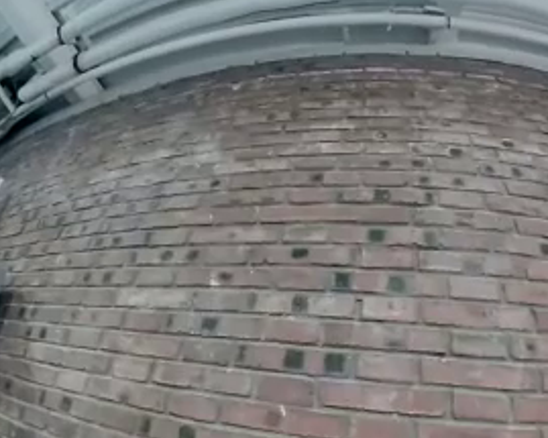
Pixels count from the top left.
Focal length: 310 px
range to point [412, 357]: 48.4 centimetres
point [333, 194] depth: 77.2 centimetres
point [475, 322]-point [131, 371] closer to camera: Point [475, 322]
